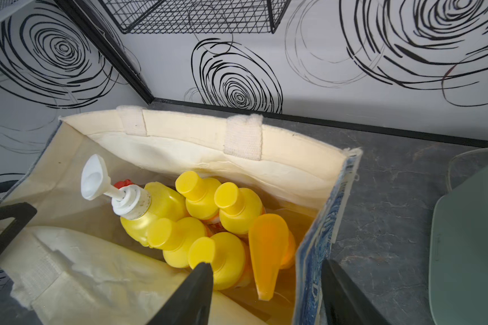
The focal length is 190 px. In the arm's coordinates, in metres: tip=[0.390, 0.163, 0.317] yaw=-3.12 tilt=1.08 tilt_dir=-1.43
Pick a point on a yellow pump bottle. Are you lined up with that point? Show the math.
Yellow pump bottle: pixel (159, 203)
Where the gripper would land if lowered straight down: (280, 278)
Error right in the image ≈ -0.154 m
Error up in the image ≈ 0.078 m
Image right, in the arm's axes = (cos(yaw), sin(yaw)) = (cos(-3.12), sin(-3.12)) = (-1.000, -0.022)
Image up, in the arm's axes = (-sin(yaw), cos(yaw)) = (0.022, -1.000)
Move = error right * image right + error up * image up = -0.154 * (-1.000, -0.022) + 0.078 * (0.022, -1.000) = (0.156, -0.075) m
Goal = tip + move = (0.390, 0.163) + (0.156, -0.075) = (0.546, 0.088) m
Distance to move = sqrt(0.156^2 + (-0.075)^2) = 0.173 m
Lined up (within 0.02 m)? 0.173 >= 0.02, so no
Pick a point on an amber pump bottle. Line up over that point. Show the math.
Amber pump bottle: pixel (268, 247)
Where the gripper would land if lowered straight down: (280, 278)
Error right in the image ≈ -0.008 m
Error up in the image ≈ 0.018 m
Image right, in the arm's axes = (cos(yaw), sin(yaw)) = (cos(-3.12), sin(-3.12)) = (-1.000, -0.022)
Image up, in the arm's axes = (-sin(yaw), cos(yaw)) = (0.022, -1.000)
Move = error right * image right + error up * image up = -0.008 * (-1.000, -0.022) + 0.018 * (0.022, -1.000) = (0.008, -0.018) m
Goal = tip + move = (0.390, 0.163) + (0.008, -0.018) = (0.398, 0.145) m
Distance to move = sqrt(0.008^2 + (-0.018)^2) = 0.01970 m
Already lined up (within 0.02 m)? 0.01970 < 0.02, so yes
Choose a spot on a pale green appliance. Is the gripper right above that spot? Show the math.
Pale green appliance: pixel (484, 241)
Where the gripper would land if lowered straight down: (280, 278)
Error right in the image ≈ 0.222 m
Error up in the image ≈ 0.042 m
Image right, in the arm's axes = (cos(yaw), sin(yaw)) = (cos(-3.12), sin(-3.12)) = (-1.000, -0.022)
Image up, in the arm's axes = (-sin(yaw), cos(yaw)) = (0.022, -1.000)
Move = error right * image right + error up * image up = 0.222 * (-1.000, -0.022) + 0.042 * (0.022, -1.000) = (-0.221, -0.047) m
Goal = tip + move = (0.390, 0.163) + (-0.221, -0.047) = (0.169, 0.116) m
Distance to move = sqrt((-0.221)^2 + (-0.047)^2) = 0.226 m
Lined up (within 0.02 m)? 0.226 >= 0.02, so no
